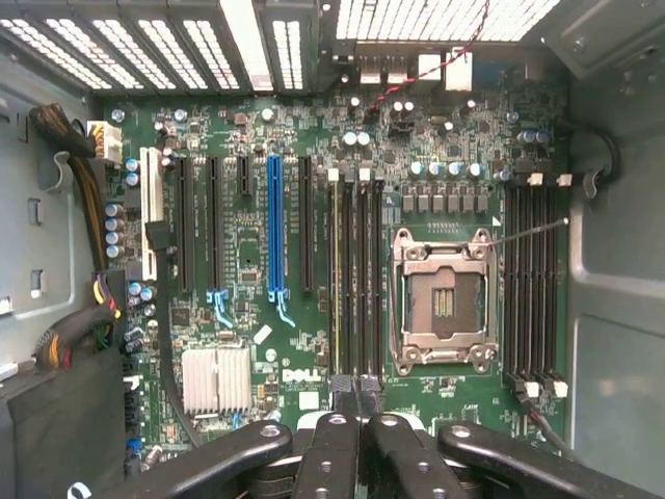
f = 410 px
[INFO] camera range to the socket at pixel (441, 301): 286 mm.
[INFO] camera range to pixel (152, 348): 281 mm.
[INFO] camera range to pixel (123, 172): 275 mm.
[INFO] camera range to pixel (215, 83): 256 mm.
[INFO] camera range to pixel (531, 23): 227 mm.
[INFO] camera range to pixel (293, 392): 286 mm.
